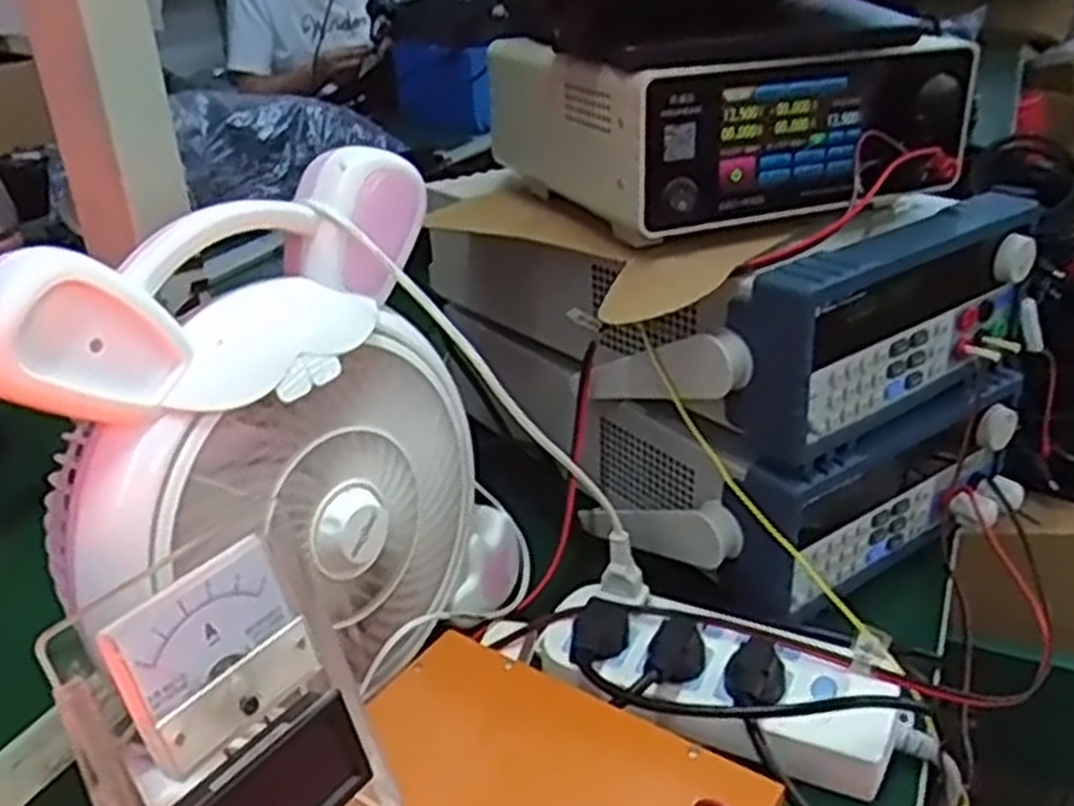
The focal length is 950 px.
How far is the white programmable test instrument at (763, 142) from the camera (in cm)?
57.5
